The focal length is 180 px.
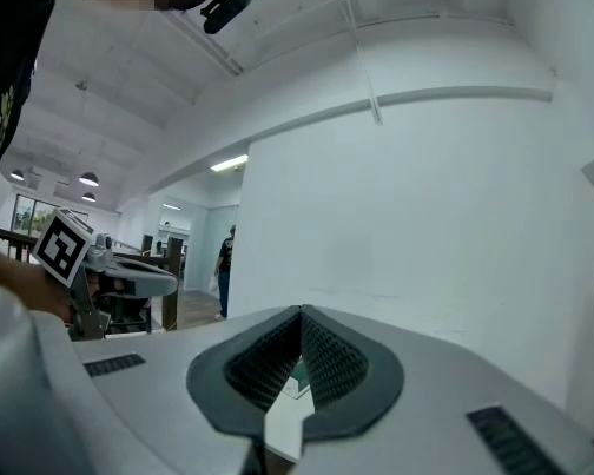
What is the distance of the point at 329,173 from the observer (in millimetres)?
967

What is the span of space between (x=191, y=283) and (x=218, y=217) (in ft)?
6.661

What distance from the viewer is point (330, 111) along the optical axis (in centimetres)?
97.5

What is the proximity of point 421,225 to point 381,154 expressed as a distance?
0.424 meters

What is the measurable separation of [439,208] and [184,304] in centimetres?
446.4

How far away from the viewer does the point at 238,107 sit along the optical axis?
1.540 m

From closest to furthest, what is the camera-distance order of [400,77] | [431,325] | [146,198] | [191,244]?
[431,325] → [400,77] → [146,198] → [191,244]

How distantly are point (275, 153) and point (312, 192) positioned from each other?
474 millimetres

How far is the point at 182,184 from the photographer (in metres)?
4.081

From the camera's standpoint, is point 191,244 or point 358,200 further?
point 191,244

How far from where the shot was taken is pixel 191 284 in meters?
4.581

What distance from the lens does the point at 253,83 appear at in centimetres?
149.4

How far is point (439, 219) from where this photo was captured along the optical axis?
66.3cm

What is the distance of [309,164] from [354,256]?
61.7cm

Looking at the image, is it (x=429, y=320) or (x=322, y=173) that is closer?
(x=429, y=320)

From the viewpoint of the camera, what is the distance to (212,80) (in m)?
1.979

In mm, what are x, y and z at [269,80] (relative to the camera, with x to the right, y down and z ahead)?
(-290, -1544, 1367)

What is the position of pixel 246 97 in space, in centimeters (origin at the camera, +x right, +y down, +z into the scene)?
(-54.2, -145.6, 150.0)

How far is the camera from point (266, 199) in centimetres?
117.7

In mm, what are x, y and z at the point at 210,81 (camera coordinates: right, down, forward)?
(-1380, -2369, 2000)

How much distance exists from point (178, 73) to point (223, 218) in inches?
131.70

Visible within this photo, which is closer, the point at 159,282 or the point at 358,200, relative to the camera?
the point at 159,282

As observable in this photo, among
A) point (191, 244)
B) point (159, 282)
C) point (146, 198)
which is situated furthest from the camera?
point (191, 244)
